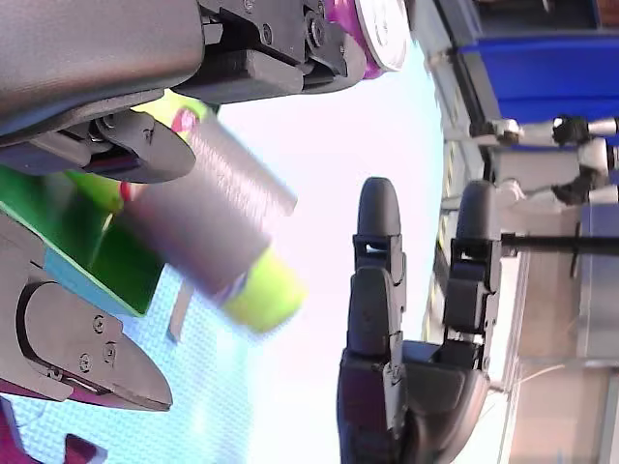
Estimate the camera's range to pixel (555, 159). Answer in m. ~2.81 m
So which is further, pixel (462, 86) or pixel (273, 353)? Pixel (462, 86)
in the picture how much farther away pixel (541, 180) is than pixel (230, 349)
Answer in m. ~2.43 m
